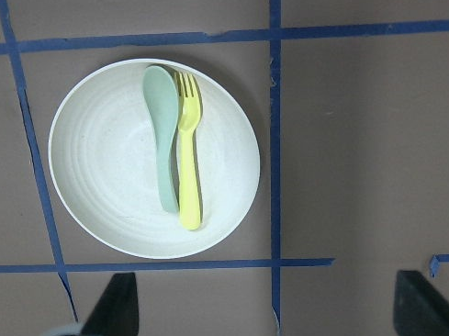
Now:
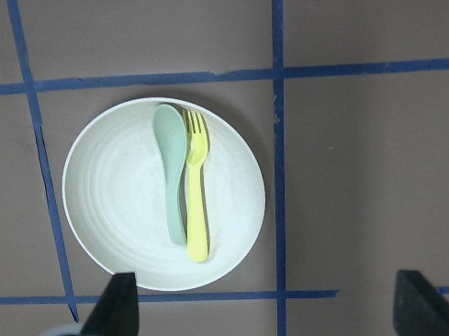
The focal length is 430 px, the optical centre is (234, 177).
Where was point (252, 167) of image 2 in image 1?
[247, 133]
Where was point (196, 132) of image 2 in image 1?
[188, 96]
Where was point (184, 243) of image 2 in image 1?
[176, 211]
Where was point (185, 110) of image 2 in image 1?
[177, 72]
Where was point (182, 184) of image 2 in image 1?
[174, 151]
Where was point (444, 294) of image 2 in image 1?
[440, 263]
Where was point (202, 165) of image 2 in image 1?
[195, 131]
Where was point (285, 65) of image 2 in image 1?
[282, 26]
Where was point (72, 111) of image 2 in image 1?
[58, 73]
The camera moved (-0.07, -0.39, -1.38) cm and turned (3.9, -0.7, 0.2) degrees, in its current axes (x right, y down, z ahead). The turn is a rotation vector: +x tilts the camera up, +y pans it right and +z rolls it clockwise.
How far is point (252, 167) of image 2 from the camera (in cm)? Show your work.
Match in image 1: (247, 133)
Lens distortion: small
Without the rotation = (247, 133) rotated by (-3.9, 0.7, -0.2) degrees = (252, 162)
Parallax in y = 162 - 167 = -5 px, too small to triangulate
Depth by eye ≈ 41.6 cm
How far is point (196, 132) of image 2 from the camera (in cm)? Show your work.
Match in image 1: (188, 96)
Lens distortion: small
Without the rotation = (188, 96) rotated by (-3.9, 0.7, -0.2) degrees = (194, 126)
Parallax in y = 126 - 132 = -6 px, too small to triangulate
Depth by eye ≈ 40.7 cm
